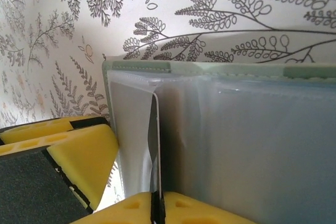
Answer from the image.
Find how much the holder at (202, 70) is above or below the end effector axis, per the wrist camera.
up 1.9 inches

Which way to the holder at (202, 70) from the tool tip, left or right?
right

